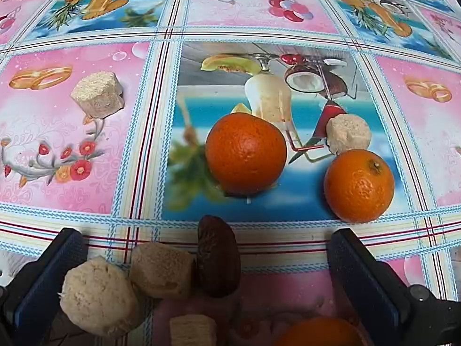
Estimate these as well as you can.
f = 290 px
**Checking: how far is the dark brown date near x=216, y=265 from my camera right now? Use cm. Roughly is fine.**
9

